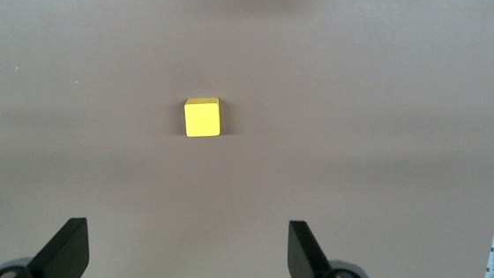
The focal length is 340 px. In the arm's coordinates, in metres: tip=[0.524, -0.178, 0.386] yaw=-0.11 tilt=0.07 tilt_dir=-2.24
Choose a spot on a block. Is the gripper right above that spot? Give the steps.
Block: at (202, 118)
Where the gripper would land: (213, 103)
Offset right in the picture ~ -0.016 m
Offset up in the picture ~ -0.022 m
Picture right, in the arm's axes = (cos(yaw), sin(yaw)) = (cos(-0.11), sin(-0.11)) = (0.994, -0.110)
Picture up, in the arm's axes = (-sin(yaw), cos(yaw)) = (0.110, 0.994)
Move = offset right * picture right + offset up * picture up = -0.016 * (0.994, -0.110) + (-0.022) * (0.110, 0.994) = (-0.018, -0.020) m
New position = tip + move = (0.524, -0.178) + (-0.018, -0.020) = (0.506, -0.198) m
Length of the move = sqrt((-0.018)**2 + (-0.020)**2) = 0.027 m
Lined up (within 0.02 m)? 0.027 >= 0.02, so no
